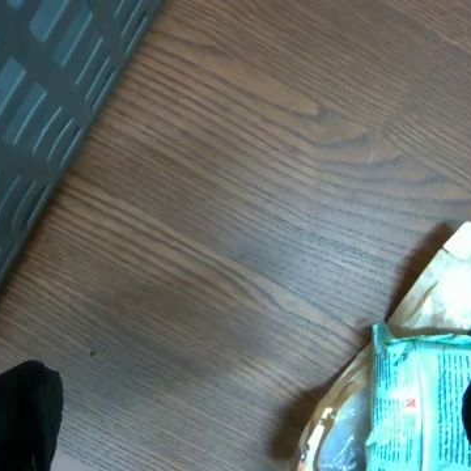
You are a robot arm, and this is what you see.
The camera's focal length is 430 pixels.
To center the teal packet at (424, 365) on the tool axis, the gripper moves 0.098 metres right and 0.107 metres down.
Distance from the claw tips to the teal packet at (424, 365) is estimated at 0.188 metres.
